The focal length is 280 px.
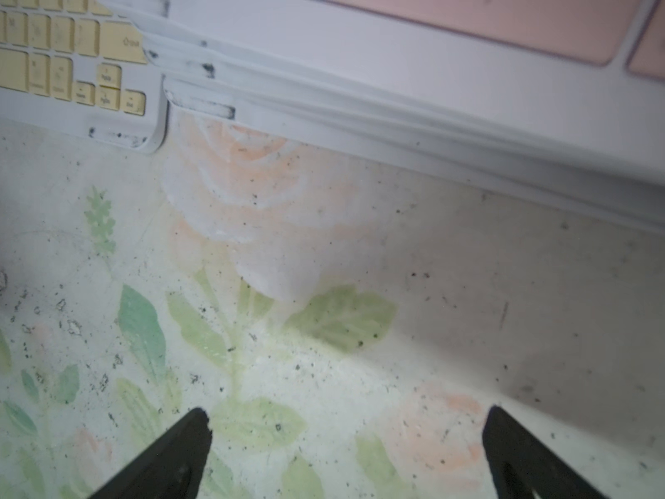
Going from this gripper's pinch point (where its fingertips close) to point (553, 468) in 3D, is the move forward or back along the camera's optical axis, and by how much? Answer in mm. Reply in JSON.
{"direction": "back", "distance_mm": 31}

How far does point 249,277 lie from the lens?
0.441 feet

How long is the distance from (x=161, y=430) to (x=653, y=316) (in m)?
0.23

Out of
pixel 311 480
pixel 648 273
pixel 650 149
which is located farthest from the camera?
pixel 311 480

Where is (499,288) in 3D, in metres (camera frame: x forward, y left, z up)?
(0.100, -0.063, -0.014)

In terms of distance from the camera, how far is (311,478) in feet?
0.44

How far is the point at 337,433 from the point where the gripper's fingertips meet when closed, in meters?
0.04

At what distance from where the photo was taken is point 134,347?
0.536ft

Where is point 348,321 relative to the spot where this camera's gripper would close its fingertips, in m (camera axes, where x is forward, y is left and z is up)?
(0.028, -0.002, 0.025)

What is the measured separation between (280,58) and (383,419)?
0.13 meters

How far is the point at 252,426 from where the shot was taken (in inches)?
5.65

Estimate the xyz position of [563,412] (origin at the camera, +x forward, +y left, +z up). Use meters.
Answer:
(0.097, -0.086, -0.056)

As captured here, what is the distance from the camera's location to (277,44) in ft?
0.28

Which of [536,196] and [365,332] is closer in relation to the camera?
[536,196]

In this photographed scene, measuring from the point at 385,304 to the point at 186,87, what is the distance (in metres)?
0.12

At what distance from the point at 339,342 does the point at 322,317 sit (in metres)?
0.01

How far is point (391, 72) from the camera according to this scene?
3.09 inches

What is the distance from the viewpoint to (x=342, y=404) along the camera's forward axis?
4.95 inches

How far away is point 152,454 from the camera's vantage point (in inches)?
2.88

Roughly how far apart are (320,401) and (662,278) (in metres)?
0.13

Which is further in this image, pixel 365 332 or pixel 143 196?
pixel 143 196

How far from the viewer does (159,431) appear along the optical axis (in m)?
0.17

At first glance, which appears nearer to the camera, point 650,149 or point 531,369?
point 650,149

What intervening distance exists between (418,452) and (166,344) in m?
0.14

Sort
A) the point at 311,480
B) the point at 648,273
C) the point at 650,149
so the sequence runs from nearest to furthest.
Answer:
the point at 650,149 < the point at 648,273 < the point at 311,480

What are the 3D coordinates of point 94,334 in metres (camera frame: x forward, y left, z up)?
(0.173, 0.142, -0.048)

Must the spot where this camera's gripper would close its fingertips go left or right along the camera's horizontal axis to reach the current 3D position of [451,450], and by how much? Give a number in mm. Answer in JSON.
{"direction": "right", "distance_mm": 45}
